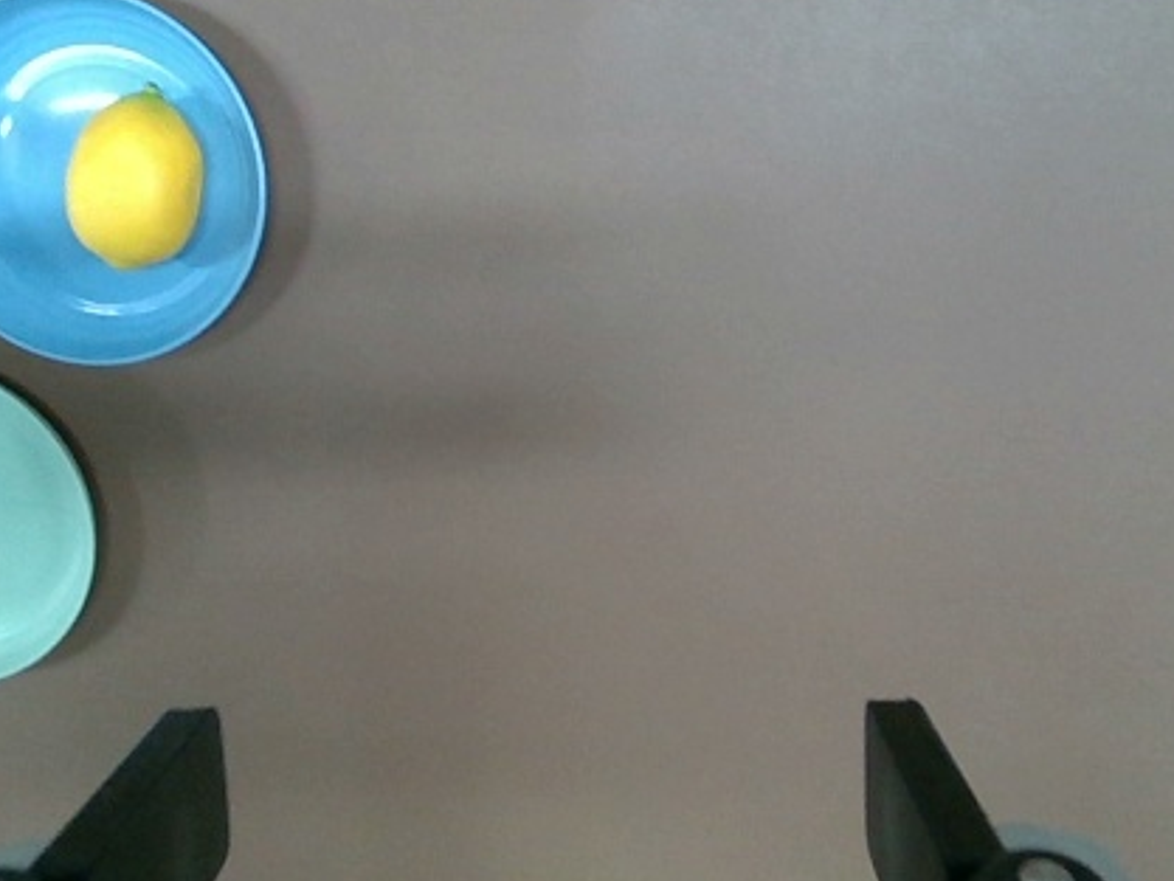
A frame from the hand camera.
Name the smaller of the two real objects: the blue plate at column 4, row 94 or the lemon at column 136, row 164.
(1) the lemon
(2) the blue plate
(1) the lemon
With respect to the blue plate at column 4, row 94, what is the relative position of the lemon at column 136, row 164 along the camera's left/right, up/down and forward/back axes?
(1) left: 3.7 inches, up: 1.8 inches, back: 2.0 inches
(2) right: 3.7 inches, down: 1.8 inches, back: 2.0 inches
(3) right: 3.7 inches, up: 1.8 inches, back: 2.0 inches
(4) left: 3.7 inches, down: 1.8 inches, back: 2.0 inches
(2) right: 3.7 inches, down: 1.8 inches, back: 2.0 inches
